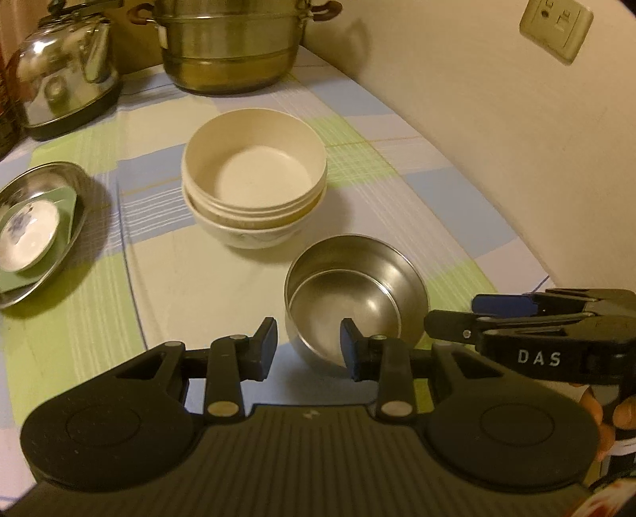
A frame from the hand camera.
Prompt: Check whether the distance from the camera to the surface at (x=379, y=186) is below 20 cm.
Response: no

Prompt: Tell me whether the surface at (x=478, y=34) is closer to the camera than the surface at (x=466, y=115).
Response: yes

Prompt: Range to the surface at (x=431, y=308)? Answer in a sentence.
Response: The depth is 26.8 cm.

Prompt: What's the 3D distance the surface at (x=431, y=308) to the surface at (x=466, y=115)? Tell me briefly.
Response: Estimated: 30.7 cm.

Prompt: Verify: the surface at (x=435, y=215) has smaller depth from the camera than the surface at (x=466, y=422).
Response: no

Prompt: Estimate the distance that separates the surface at (x=512, y=118) and the surface at (x=478, y=34). Answer in a sentence.
Response: It's about 13.4 cm.

Prompt: distance camera the surface at (x=512, y=118)
Tell me briefly.
Response: 30.7 cm, roughly.

